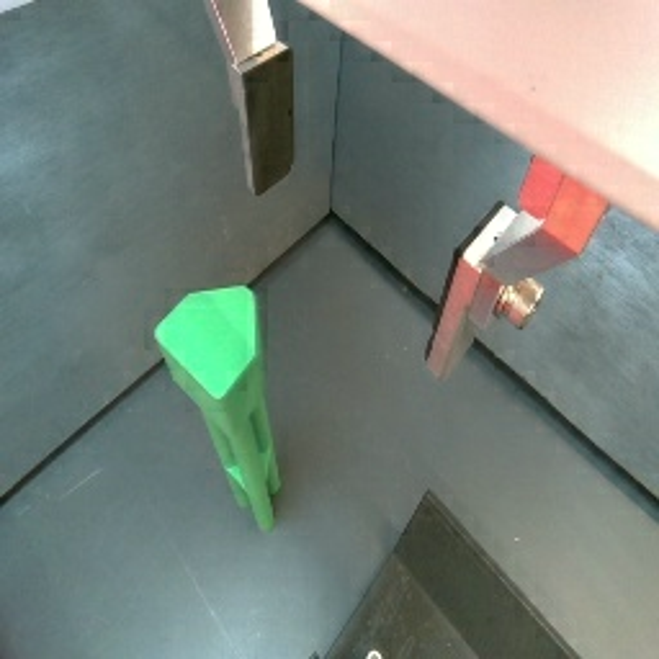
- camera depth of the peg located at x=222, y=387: 0.150 m
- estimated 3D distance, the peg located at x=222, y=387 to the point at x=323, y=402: 0.176 m
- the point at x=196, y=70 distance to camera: 0.335 m
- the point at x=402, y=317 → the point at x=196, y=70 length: 0.236 m
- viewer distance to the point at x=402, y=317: 0.359 m
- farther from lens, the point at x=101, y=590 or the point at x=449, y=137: the point at x=449, y=137
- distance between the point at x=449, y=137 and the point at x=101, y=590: 0.369 m
